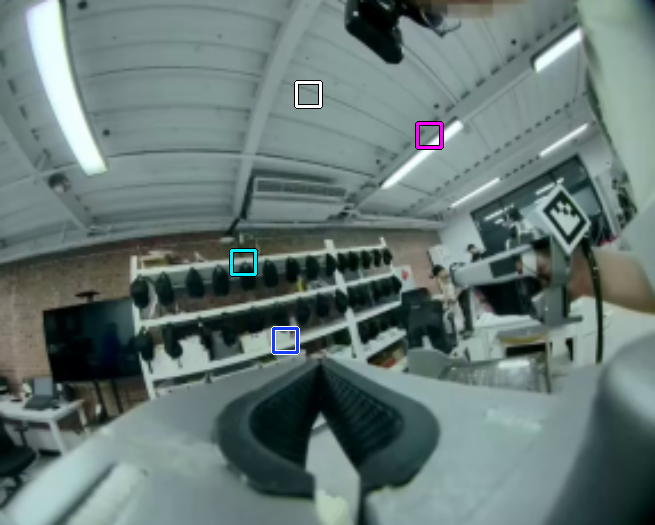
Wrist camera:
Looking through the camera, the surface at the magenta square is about 1.8 metres away.
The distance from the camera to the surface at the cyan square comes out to 1.6 metres.
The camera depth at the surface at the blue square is 1.6 metres.
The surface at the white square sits 1.2 metres from the camera.
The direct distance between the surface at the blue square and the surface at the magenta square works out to 2.7 metres.
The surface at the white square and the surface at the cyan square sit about 1.6 metres from each other.
